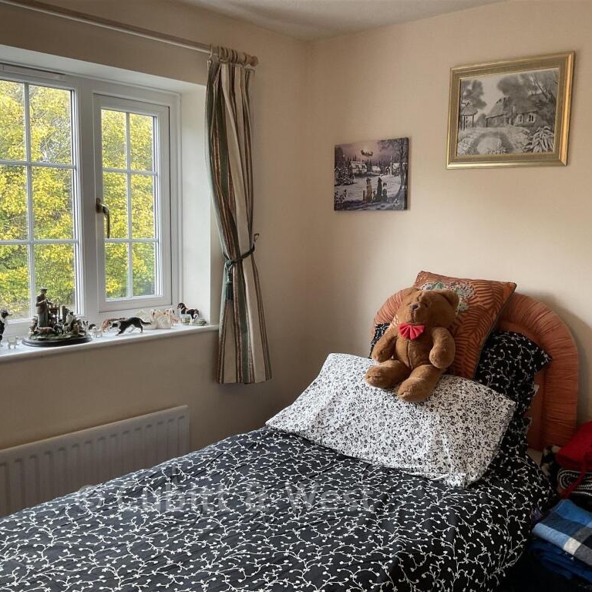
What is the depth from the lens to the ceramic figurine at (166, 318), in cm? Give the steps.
Edges: (149, 320), (178, 320)
Physical size parallel to the image plane ≈ 12.1 cm
Size in pixels = 178 - 149 = 29 px
Focal length ≈ 660 px
Distance = focal length · physical size / size in pixels = 660 · 12.1 / 29 = 275.4 cm
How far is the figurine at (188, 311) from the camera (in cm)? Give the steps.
Edges: (176, 306), (198, 316)
Physical size parallel to the image plane ≈ 10.6 cm
Size in pixels = √((198 - 176)² + (316 - 306)²) = 24 px
Distance = focal length · physical size / size in pixels = 660 · 10.6 / 24 = 291.5 cm
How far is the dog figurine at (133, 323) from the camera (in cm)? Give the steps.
Edges: (110, 327), (150, 322)
Physical size parallel to the image plane ≈ 15.8 cm
Size in pixels = √((150 - 110)² + (327 - 322)²) = 40 px
Distance = focal length · physical size / size in pixels = 660 · 15.8 / 40 = 260.7 cm
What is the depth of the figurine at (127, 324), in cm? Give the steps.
Edges: (109, 327), (150, 322)
Physical size parallel to the image plane ≈ 16.4 cm
Size in pixels = √((150 - 109)² + (327 - 322)²) = 41 px
Distance = focal length · physical size / size in pixels = 660 · 16.4 / 41 = 264.0 cm
